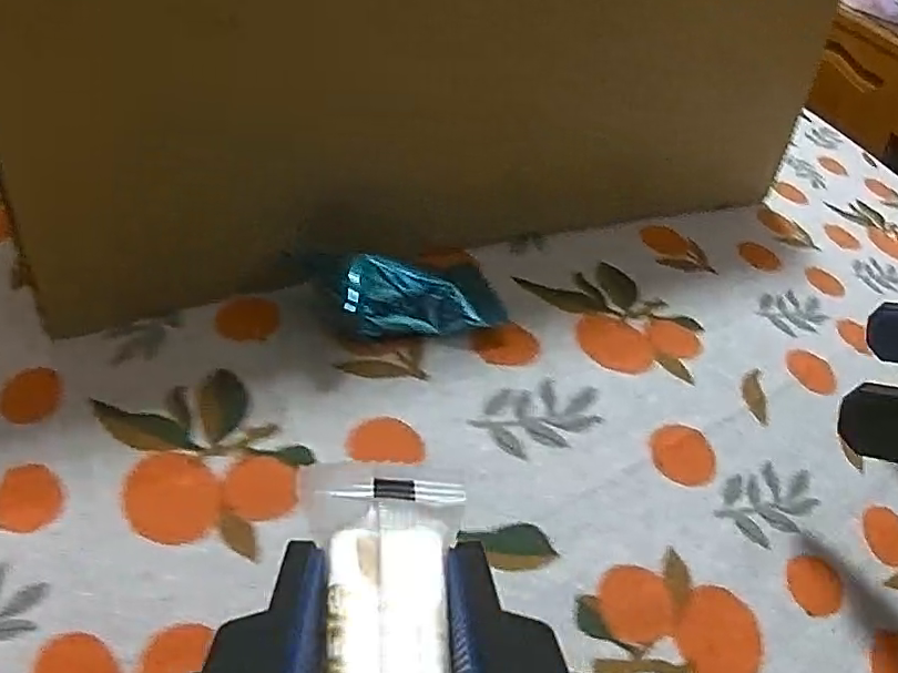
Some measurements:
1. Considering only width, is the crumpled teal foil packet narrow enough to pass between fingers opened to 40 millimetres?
Yep
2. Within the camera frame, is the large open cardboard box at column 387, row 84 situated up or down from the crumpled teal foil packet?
up
